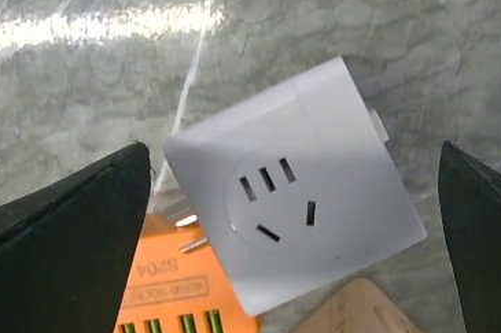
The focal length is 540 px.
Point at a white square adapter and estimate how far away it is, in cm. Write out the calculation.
Position in the image: (288, 177)
Edges: (253, 97), (338, 278)
Size in pixels = √((338 - 253)² + (278 - 97)²) = 200 px
Real size ≈ 5.8 cm
Distance = focal length · real size / size in pixels = 540 · 5.8 / 200 = 15.7 cm
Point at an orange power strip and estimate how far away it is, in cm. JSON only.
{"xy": [181, 317], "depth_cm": 19.0}
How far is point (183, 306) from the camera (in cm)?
18.8
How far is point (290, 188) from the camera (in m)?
0.152
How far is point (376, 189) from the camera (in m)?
0.151
